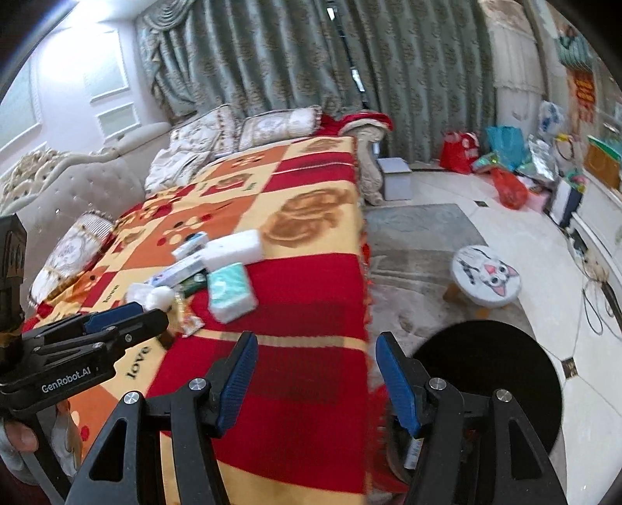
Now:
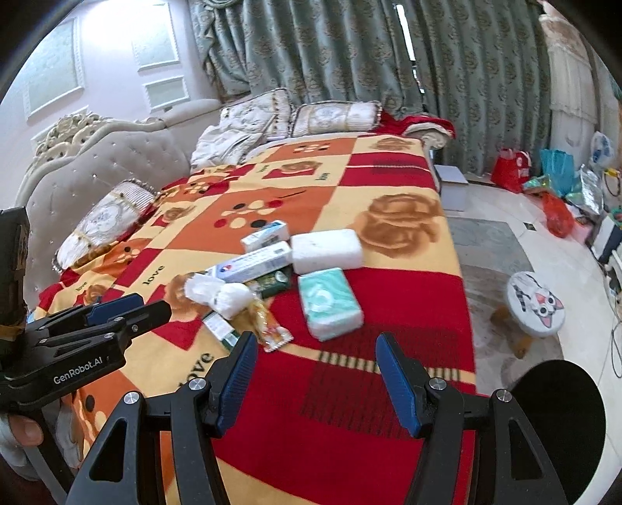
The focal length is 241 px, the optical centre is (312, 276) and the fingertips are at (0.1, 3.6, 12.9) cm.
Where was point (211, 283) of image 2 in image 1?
[145, 289]
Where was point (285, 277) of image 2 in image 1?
[203, 277]
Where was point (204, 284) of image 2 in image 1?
[141, 291]
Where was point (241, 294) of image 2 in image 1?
[164, 293]
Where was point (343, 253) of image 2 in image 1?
[244, 250]
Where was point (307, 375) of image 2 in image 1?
[213, 353]
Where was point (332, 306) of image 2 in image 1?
[225, 292]
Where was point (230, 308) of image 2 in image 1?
[155, 305]
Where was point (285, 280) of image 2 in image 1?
[203, 279]
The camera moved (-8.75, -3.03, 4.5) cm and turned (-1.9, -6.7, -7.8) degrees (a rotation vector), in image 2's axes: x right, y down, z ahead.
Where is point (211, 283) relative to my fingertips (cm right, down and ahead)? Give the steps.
Match in image 1: (145, 289)
Lens distortion: too large to triangulate
Depth ~ 26.8 cm
Right of the camera ~ -12.0 cm
Down from the camera ~ 0.8 cm
From the fingertips = (right, down, depth) - fingertips = (-12.0, 0.8, 26.8) - (0.1, 3.6, 12.9) = (-12.1, -2.8, 13.9) cm
Between the fingers? no
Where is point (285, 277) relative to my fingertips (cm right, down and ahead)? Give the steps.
Match in image 1: (203, 277)
Lens distortion: too large to triangulate
Depth ~ 30.5 cm
Right of the camera = (x - centre x) * depth / focal length = (285 - 312) * 30.5 / 241 = -3.4 cm
Down from the camera = (y - centre y) * depth / focal length = (277 - 276) * 30.5 / 241 = 0.1 cm
From the fingertips = (right, down, depth) - fingertips = (-3.4, 0.1, 30.5) - (0.1, 3.6, 12.9) = (-3.5, -3.5, 17.6) cm
Between the fingers? no
